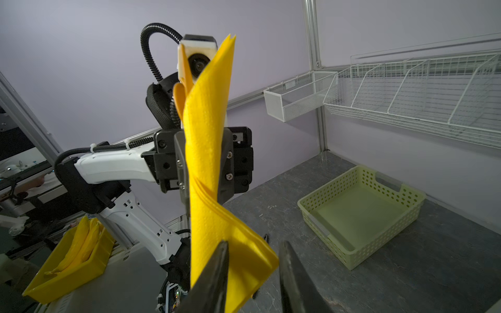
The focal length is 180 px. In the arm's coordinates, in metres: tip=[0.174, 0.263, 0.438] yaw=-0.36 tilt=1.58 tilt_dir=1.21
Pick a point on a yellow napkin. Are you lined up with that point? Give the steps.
Yellow napkin: at (244, 274)
Where the gripper would land if it went straight down: (251, 250)
Offset right in the picture: about -0.006 m
Offset up in the picture: about -0.007 m
Picture right, in the arm's axes = (cos(yaw), sin(yaw)) = (cos(-0.36), sin(-0.36)) = (0.936, -0.352)
Picture up, in the arm's axes = (-sin(yaw), cos(yaw)) = (0.352, 0.936)
Move = offset right * picture right + offset up * picture up = -0.006 * (0.936, -0.352) + (-0.007) * (0.352, 0.936) = (-0.008, -0.004) m
New position = tip + move = (0.174, 0.263) + (-0.008, -0.004) = (0.166, 0.259) m
Length of the move = sqrt((-0.008)^2 + (-0.004)^2) = 0.009 m
Lined up (within 0.02 m)? 0.009 < 0.02, so yes
